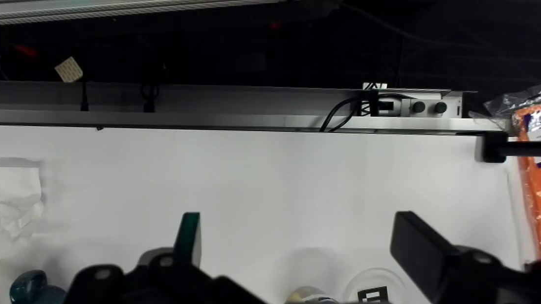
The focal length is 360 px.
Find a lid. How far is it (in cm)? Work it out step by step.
Pixel: (373, 290)
Endpoints: (347, 284), (405, 287)
Size in pixels = sqrt((405 - 347)**2 + (287 - 284)**2) = 58 px
Actual size ~ 10.4 cm
Distance = focal length * actual size / size in pixels = 360 * 10.4 / 58 = 64.6 cm
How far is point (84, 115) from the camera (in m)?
0.653
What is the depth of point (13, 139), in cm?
58.8
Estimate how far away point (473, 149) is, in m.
0.625
